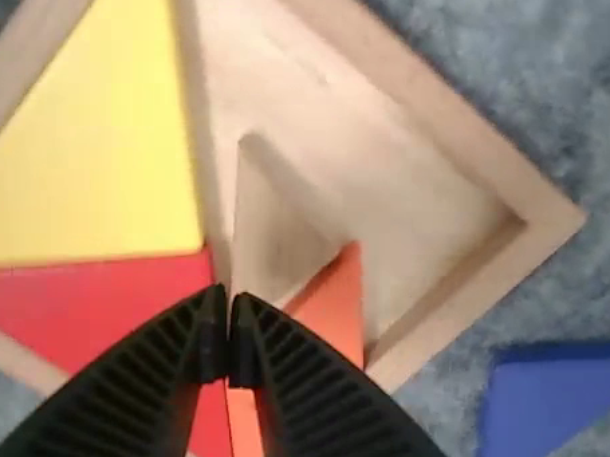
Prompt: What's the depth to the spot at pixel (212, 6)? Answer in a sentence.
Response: The depth at the spot at pixel (212, 6) is 12.3 cm.

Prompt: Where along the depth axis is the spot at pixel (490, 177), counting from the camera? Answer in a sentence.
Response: Measured from the camera, the spot at pixel (490, 177) is 13.9 cm away.

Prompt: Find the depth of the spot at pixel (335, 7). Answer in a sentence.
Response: Relative to the camera, the spot at pixel (335, 7) sits at a depth of 12.3 cm.

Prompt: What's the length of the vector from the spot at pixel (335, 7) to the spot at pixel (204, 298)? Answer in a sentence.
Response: The vector from the spot at pixel (335, 7) to the spot at pixel (204, 298) has a length of 6.5 cm.

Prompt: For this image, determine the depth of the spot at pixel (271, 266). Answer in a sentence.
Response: The distance between the lens and the spot at pixel (271, 266) is 14.7 cm.

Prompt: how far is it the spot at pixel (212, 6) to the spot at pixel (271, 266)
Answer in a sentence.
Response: The spot at pixel (271, 266) lies at a distance from the spot at pixel (212, 6) of about 6.1 cm.

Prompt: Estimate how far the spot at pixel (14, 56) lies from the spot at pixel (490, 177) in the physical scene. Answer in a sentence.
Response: A straight line from the spot at pixel (490, 177) to the spot at pixel (14, 56) would be 10.6 cm long.

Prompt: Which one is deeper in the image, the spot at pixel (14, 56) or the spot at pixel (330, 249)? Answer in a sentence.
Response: When the spot at pixel (330, 249) and the spot at pixel (14, 56) are compared by camera distance, the farther is the spot at pixel (330, 249).

